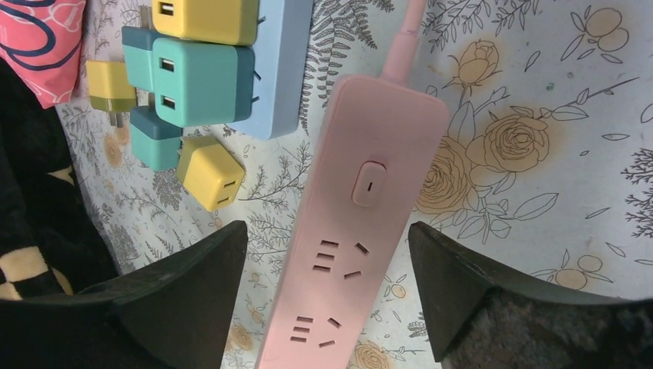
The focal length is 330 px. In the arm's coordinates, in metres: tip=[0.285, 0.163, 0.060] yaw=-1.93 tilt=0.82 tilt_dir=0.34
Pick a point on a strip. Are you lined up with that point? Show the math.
Strip: at (362, 223)
Where the gripper would land if lowered straight down: (327, 229)
Error right in the picture ≈ 0.024 m
Error up in the picture ≈ 0.012 m
Picture right, in the arm's axes = (cos(yaw), sin(yaw)) = (cos(-1.93), sin(-1.93)) = (-0.352, -0.936)
Picture up, in the arm's axes = (-sin(yaw), cos(yaw)) = (0.936, -0.352)
Move = error right × picture right + error up × picture up = 0.024 × (-0.352, -0.936) + 0.012 × (0.936, -0.352) = (0.003, -0.027) m
New position = tip + move = (0.285, 0.163) + (0.003, -0.027) = (0.288, 0.136) m
Length of the move = √(0.003² + (-0.027)²) = 0.027 m
Lined up (within 0.02 m)? 0.027 ≥ 0.02, so no
